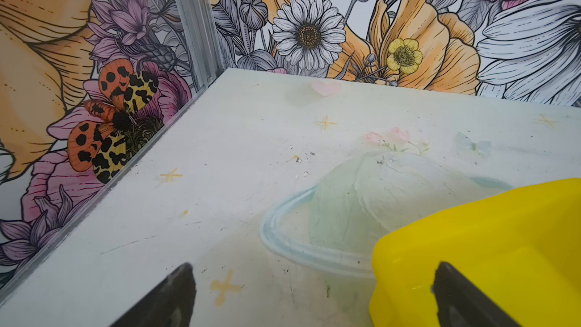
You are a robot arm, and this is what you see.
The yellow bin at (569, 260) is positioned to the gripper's right.
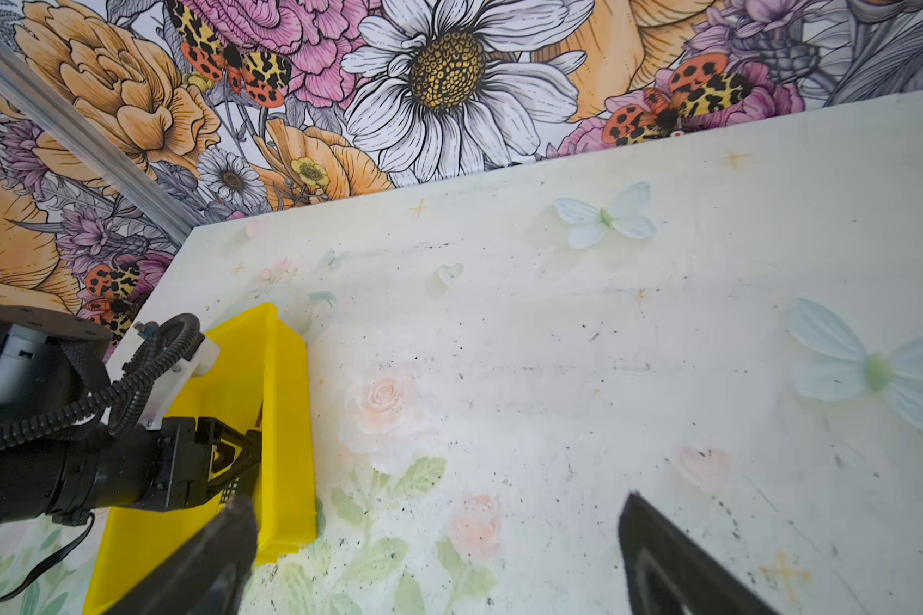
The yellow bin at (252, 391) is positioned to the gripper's left.
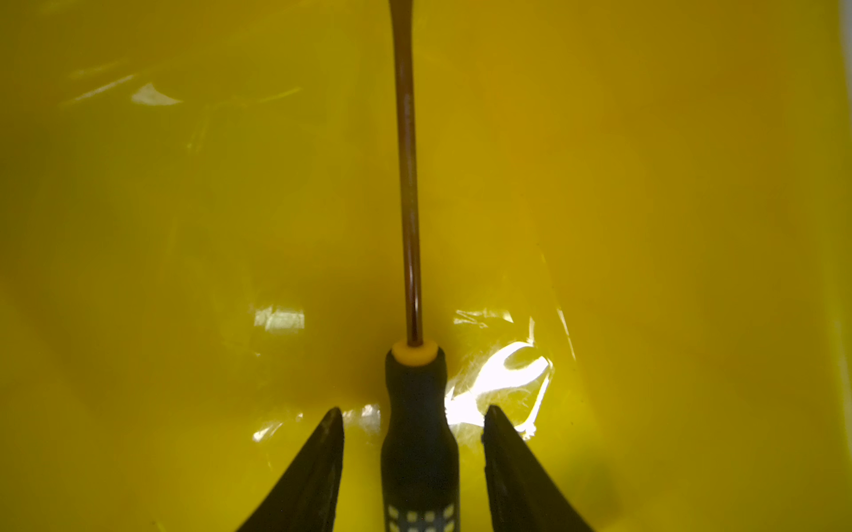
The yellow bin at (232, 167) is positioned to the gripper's left.
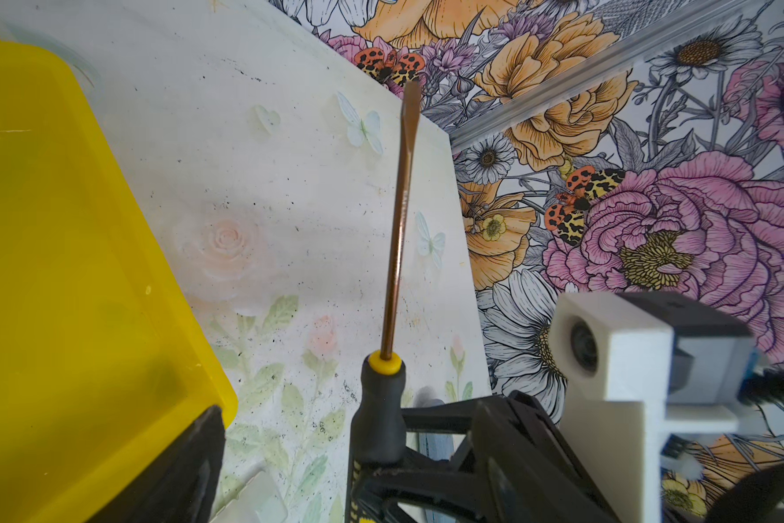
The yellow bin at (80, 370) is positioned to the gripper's left.
